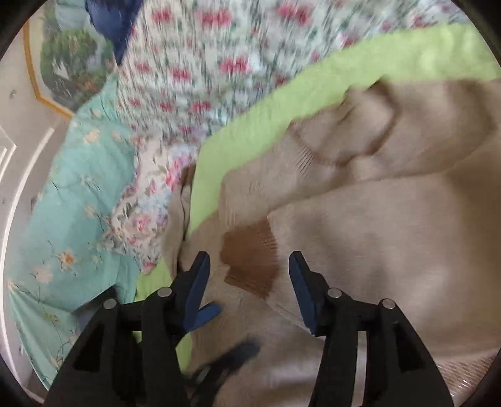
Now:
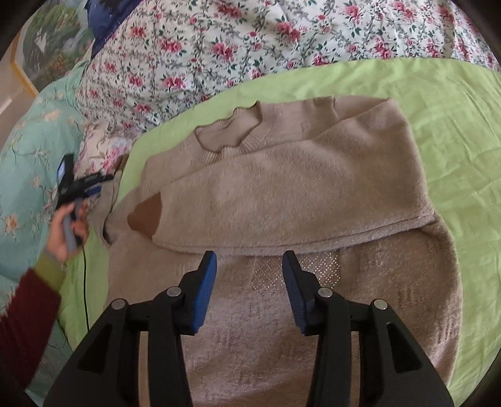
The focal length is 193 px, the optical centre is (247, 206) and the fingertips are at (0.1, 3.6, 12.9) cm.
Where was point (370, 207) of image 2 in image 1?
out of view
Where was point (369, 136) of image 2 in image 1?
out of view
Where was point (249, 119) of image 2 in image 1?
[378, 108]
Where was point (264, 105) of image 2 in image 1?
[394, 82]
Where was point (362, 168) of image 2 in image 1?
out of view
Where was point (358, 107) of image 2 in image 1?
out of view
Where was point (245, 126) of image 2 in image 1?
[377, 119]
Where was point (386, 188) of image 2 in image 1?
out of view
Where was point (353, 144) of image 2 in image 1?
out of view
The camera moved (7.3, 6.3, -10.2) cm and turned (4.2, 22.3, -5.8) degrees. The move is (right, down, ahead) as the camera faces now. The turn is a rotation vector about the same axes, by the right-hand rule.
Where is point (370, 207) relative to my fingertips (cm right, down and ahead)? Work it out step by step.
In image 1: out of view, so can't triangulate
Estimated depth ~ 15.0 cm
Right of the camera ~ 11.2 cm
Down from the camera ~ 0.1 cm
From the fingertips = (right, down, depth) - fingertips = (11.2, 0.1, 15.0) - (0.1, 3.6, 12.9) = (11.1, -3.5, 2.1) cm
Between the fingers? no
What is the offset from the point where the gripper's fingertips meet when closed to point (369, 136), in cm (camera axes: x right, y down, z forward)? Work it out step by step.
In image 1: out of view, so can't triangulate
Estimated depth ~ 17.6 cm
Right of the camera ~ 13.8 cm
Down from the camera ~ -7.9 cm
From the fingertips = (right, down, depth) - fingertips = (13.8, -7.9, 17.6) - (0.1, 3.6, 12.9) = (13.7, -11.5, 4.7) cm
Between the fingers? no
